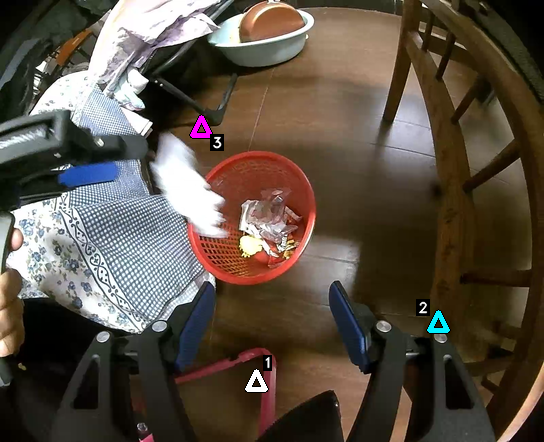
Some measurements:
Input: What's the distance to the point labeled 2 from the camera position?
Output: 5.1 in.
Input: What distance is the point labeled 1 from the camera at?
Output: 16.6 in.
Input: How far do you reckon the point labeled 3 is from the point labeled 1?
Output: 30.4 in.
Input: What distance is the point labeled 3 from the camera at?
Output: 24.2 in.
